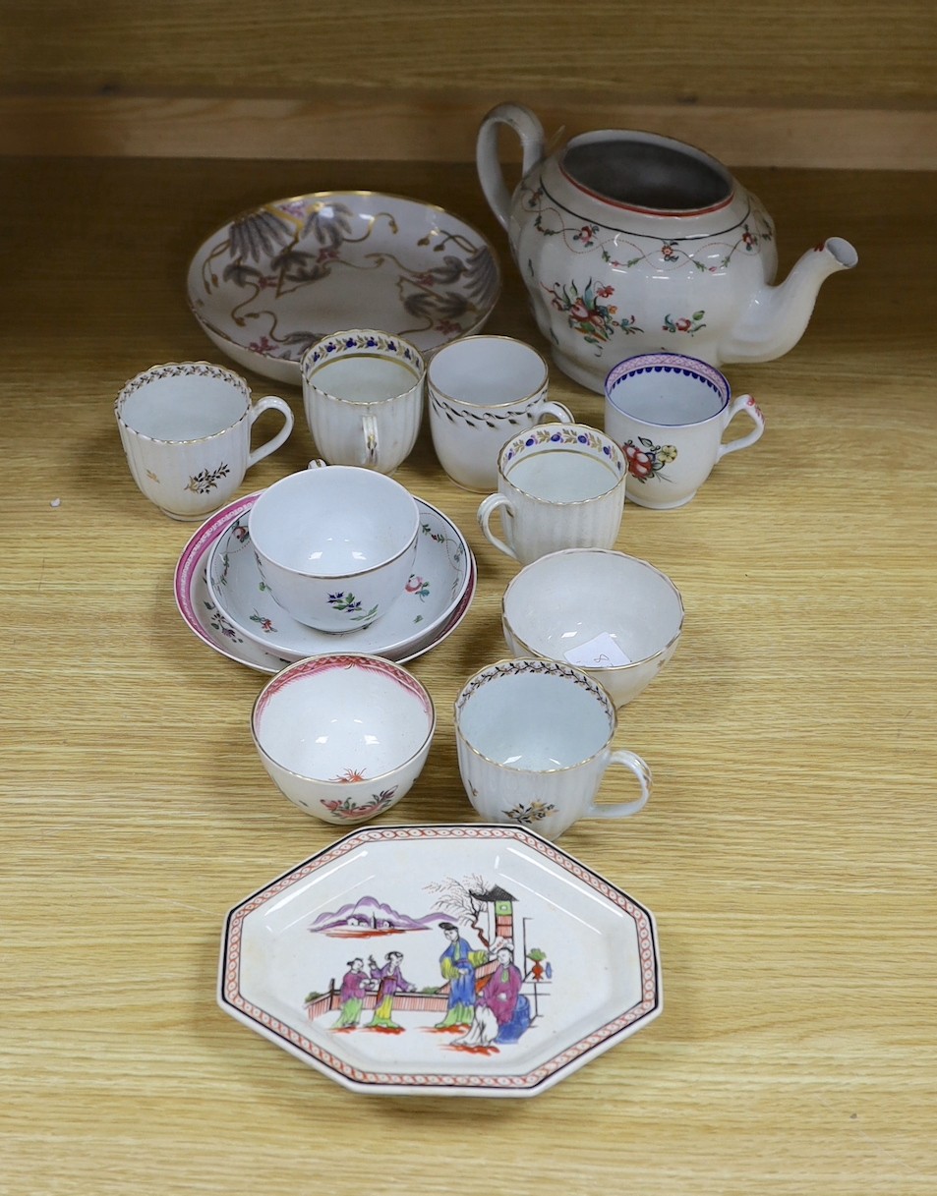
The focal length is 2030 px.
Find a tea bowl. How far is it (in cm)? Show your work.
Position in the image: (343, 733)
Edge pixels: (253, 733), (432, 736)
Span in the image = √((432 - 253)² + (736 - 733)²) = 179 px
Actual span ≈ 8.5 cm
Distance from the camera = focal length · actual span / span in the image = 2030 · 8.5 / 179 = 96.4 cm
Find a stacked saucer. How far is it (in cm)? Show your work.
Position in the image: (295, 639)
Edge pixels: (177, 594), (472, 596)
Span in the image = √((472 - 177)² + (596 - 594)²) = 295 px
Actual span ≈ 15.0 cm
Distance from the camera = focal length · actual span / span in the image = 2030 · 15.0 / 295 = 103.2 cm
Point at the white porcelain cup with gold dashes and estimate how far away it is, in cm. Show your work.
Position in the image: (193, 435)
Edge pixels: (126, 452), (288, 409)
Span in the image = √((288 - 126)² + (452 - 409)²) = 168 px
Actual span ≈ 9.1 cm
Distance from the camera = focal length · actual span / span in the image = 2030 · 9.1 / 168 = 110.0 cm
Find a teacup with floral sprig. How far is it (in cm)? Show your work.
Position in the image: (673, 425)
Edge pixels: (673, 353), (673, 506)
Span in the image = 506 - 353 = 153 px
Actual span ≈ 8.4 cm
Distance from the camera = focal length · actual span / span in the image = 2030 · 8.4 / 153 = 111.5 cm
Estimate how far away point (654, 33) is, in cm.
134.2
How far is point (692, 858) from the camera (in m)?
0.94
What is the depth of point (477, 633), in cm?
104.1
